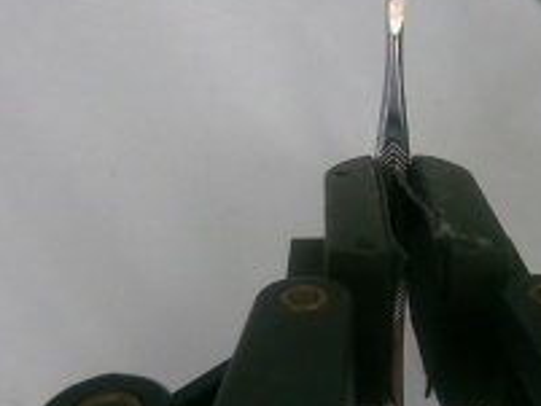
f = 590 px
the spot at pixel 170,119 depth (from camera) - 6 in
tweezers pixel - 394,73
